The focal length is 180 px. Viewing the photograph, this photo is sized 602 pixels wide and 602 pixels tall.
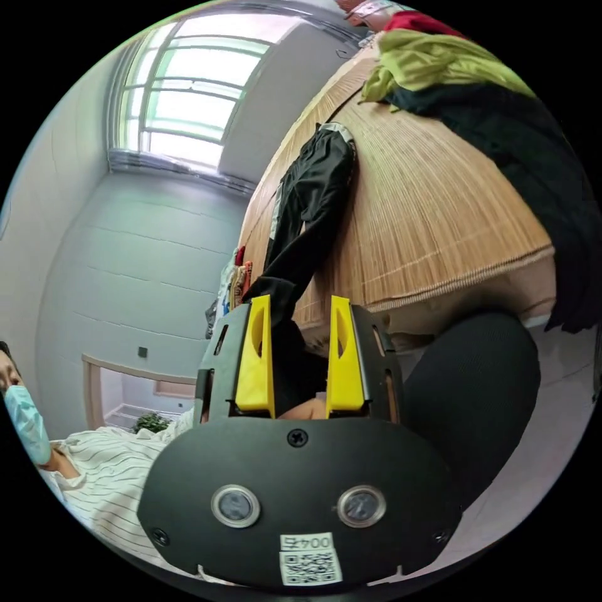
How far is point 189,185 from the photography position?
6.810ft

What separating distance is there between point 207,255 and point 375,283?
2.42 metres

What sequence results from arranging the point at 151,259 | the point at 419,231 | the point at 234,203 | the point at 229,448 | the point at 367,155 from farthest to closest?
the point at 234,203, the point at 151,259, the point at 367,155, the point at 419,231, the point at 229,448

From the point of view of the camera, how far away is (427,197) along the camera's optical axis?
163 mm

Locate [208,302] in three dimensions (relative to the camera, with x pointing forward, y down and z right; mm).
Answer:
(2006, -35, -1177)

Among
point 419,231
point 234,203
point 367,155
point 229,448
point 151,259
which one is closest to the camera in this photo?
point 229,448

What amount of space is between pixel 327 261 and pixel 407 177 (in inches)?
8.14

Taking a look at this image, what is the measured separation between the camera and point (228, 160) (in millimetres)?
1893

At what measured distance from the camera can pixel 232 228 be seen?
237.4 centimetres

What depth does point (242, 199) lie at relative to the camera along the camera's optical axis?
2530 mm

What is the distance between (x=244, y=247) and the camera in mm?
1322

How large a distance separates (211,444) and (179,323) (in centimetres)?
225.6

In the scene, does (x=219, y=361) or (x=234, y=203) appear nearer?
(x=219, y=361)

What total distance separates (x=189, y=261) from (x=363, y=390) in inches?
98.35

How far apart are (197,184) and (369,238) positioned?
10.607ft

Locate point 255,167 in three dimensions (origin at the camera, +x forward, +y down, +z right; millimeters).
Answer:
(2057, -2038, -695)

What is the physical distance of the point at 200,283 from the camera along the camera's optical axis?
6.564 feet

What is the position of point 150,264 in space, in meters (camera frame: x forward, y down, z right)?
(1.686, -0.520, -1.926)

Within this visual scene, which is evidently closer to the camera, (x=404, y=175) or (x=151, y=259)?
(x=404, y=175)

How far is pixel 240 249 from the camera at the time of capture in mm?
1311

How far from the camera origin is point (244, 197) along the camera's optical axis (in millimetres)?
2527

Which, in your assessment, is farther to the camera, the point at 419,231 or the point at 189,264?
the point at 189,264

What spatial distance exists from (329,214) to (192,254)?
7.678ft
